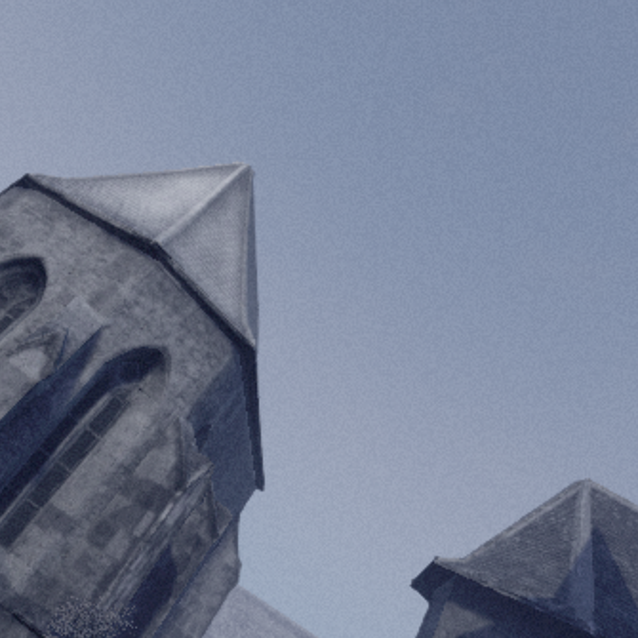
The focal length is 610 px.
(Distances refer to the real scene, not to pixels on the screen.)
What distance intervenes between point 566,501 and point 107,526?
12.4 meters

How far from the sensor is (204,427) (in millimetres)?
13521

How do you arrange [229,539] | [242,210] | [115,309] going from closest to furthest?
[115,309] < [242,210] < [229,539]

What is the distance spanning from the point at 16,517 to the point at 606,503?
48.3 ft

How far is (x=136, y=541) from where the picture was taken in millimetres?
10442

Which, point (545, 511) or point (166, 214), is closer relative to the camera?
point (166, 214)

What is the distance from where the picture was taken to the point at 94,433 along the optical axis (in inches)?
444

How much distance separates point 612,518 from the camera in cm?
1678

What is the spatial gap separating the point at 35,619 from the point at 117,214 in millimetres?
6465

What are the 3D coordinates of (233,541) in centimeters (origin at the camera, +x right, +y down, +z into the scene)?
(-246, 667, 2043)

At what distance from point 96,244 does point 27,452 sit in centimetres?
350

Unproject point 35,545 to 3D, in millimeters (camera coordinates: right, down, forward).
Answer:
(-4234, 3333, 10466)

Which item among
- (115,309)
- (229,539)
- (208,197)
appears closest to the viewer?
(115,309)

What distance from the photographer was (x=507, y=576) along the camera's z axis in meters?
14.9

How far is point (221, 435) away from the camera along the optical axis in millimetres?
14594

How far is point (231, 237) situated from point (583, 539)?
11420 millimetres

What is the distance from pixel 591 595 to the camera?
44.9 ft

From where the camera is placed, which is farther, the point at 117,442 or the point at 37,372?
the point at 117,442

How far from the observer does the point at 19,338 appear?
34.1 feet

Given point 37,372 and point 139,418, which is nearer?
point 37,372

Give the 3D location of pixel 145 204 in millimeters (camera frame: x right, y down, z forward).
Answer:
(-3394, -2393, 12492)

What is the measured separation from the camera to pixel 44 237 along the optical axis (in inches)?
441

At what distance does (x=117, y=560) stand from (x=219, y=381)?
3.52 m
